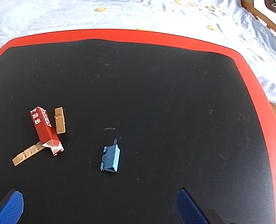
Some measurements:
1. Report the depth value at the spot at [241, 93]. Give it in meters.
0.337
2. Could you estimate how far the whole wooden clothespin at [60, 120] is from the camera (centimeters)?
25.3
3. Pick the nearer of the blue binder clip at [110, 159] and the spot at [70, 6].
blue binder clip at [110, 159]
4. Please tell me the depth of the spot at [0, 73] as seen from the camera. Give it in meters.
0.354
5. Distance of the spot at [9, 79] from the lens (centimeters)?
33.7
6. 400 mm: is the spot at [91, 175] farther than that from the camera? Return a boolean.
false
